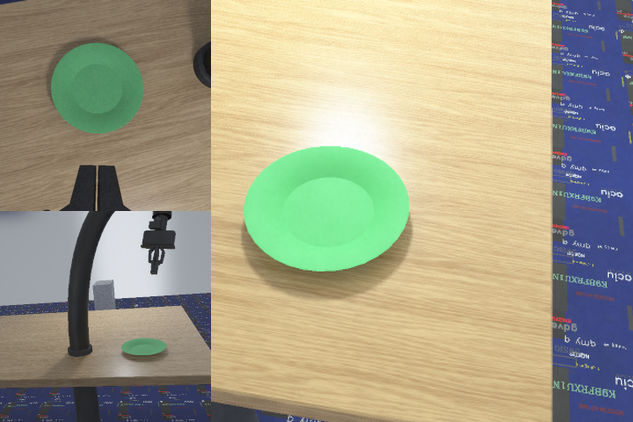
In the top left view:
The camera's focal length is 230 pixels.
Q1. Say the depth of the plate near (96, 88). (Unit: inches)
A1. The plate near (96, 88) sits about 16.1 in away.

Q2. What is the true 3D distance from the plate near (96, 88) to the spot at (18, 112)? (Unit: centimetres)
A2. Just about 13.9 cm.

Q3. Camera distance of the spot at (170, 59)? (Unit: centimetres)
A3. Roughly 43.9 cm from the viewpoint.

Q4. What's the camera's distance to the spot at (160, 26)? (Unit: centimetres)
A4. About 44.8 cm from the camera.

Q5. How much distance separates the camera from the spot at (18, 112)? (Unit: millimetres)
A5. I'd estimate 390 mm.

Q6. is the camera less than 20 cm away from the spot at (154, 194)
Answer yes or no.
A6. no

